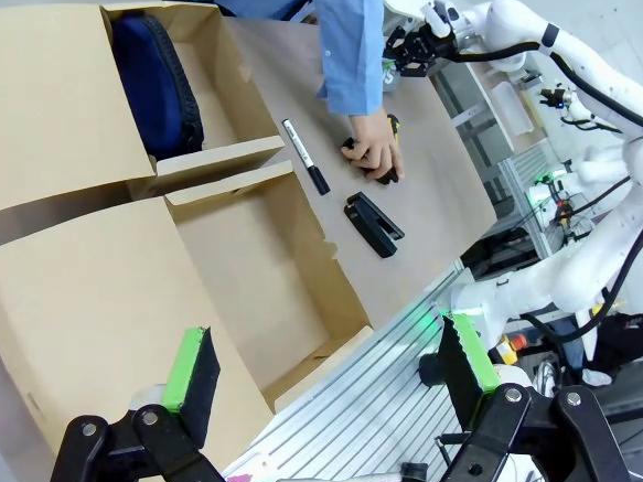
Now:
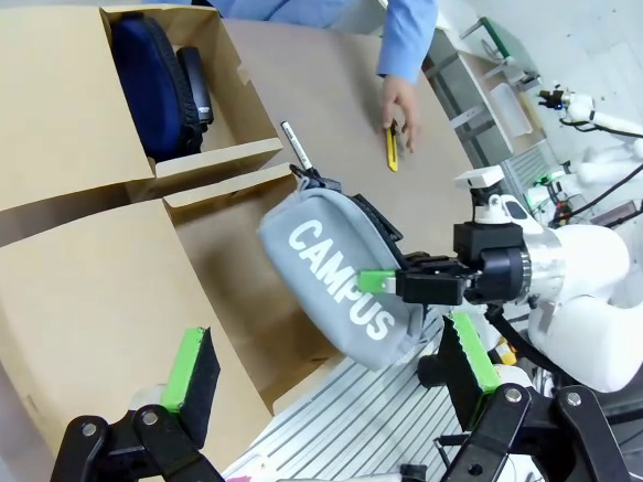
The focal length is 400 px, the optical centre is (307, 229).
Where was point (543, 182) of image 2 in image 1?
[544, 181]
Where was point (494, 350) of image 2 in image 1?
[495, 349]
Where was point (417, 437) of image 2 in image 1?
[418, 435]
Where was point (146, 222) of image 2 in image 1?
[147, 220]
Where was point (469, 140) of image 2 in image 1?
[470, 139]
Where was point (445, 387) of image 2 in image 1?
[445, 387]
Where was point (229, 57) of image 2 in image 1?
[231, 55]
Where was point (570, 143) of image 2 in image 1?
[572, 142]
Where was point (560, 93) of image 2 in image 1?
[562, 91]
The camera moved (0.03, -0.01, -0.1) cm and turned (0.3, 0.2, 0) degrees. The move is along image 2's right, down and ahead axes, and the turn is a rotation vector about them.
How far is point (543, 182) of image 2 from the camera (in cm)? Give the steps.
In image 1: (544, 181)
Lens distortion: too large to triangulate
Depth ≈ 189.1 cm
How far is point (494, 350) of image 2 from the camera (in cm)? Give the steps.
In image 1: (495, 349)
Lens distortion: too large to triangulate
Depth ≈ 98.6 cm
